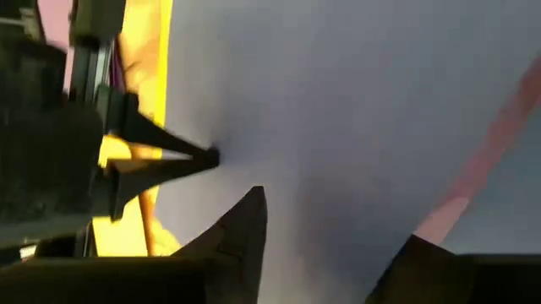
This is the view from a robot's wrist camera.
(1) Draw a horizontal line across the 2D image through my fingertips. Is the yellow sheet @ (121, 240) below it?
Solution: yes
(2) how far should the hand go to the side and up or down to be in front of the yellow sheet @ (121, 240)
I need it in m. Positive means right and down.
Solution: -0.220, 0.194
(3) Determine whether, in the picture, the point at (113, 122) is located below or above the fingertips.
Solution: above
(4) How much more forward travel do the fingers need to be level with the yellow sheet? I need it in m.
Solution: 0.220
